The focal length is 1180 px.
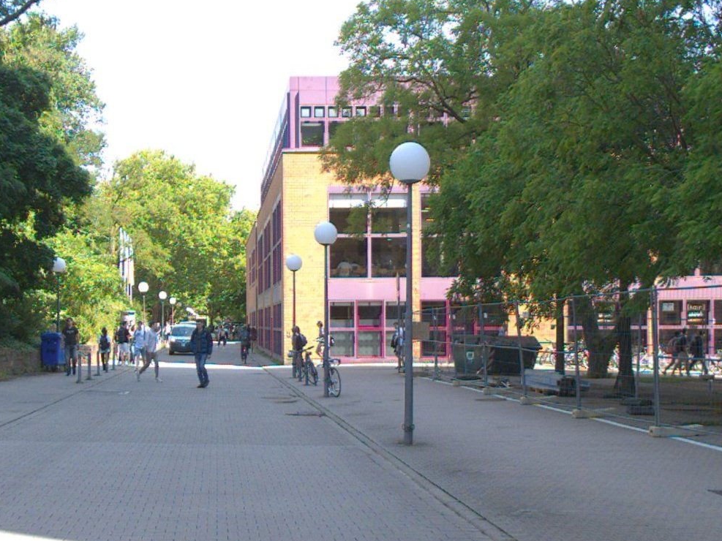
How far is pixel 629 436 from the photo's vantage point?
54.3 feet

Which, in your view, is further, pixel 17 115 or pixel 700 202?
pixel 17 115

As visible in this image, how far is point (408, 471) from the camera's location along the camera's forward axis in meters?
13.3

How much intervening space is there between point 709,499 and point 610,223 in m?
12.8

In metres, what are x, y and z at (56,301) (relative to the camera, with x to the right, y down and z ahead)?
(-13.41, 1.28, 51.14)

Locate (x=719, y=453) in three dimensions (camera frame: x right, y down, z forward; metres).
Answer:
(4.17, 2.05, 14.20)

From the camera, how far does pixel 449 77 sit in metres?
37.1

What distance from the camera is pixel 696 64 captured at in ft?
63.6

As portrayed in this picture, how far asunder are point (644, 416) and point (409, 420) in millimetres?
3745

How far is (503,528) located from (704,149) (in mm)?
11620

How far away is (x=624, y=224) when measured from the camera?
20785mm

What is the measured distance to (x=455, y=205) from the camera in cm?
3047

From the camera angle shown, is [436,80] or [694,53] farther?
[436,80]

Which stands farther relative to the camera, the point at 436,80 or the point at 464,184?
the point at 436,80

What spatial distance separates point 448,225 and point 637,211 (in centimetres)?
1125

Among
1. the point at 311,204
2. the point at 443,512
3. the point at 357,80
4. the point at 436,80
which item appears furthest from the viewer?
the point at 311,204

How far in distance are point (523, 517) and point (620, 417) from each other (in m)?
9.99

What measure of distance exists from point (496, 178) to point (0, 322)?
19.5 m

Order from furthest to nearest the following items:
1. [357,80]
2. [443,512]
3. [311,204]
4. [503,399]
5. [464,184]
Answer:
[311,204] → [357,80] → [464,184] → [503,399] → [443,512]

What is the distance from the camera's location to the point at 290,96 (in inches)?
2115

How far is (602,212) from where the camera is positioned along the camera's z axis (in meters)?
20.0

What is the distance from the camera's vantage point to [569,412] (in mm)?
20825

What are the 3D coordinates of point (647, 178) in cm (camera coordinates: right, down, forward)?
(425, -129, 1822)
